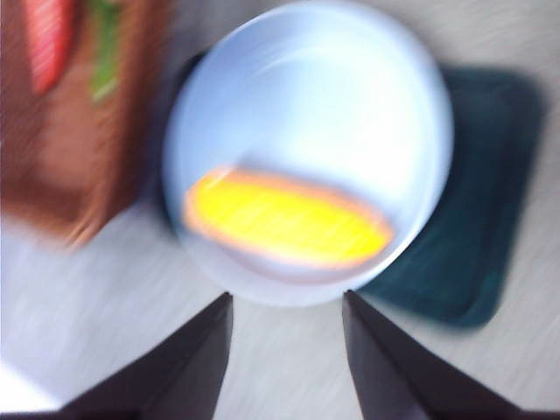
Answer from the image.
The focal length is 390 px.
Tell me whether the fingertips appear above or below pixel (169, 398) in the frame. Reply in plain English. In the frame, the fingertips are above pixel (169, 398).
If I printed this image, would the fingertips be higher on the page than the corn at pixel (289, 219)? Nope.
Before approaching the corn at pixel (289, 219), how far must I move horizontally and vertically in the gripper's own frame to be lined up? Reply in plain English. Move 0.1 cm right and 2.2 cm down.
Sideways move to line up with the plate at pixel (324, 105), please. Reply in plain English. Best guess: 2.6 cm right.
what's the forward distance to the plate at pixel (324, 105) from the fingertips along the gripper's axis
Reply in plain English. Roughly 18.2 cm ahead of the tips.
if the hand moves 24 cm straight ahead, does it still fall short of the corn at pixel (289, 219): Nope
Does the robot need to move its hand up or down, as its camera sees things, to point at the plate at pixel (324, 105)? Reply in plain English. That's a move up.
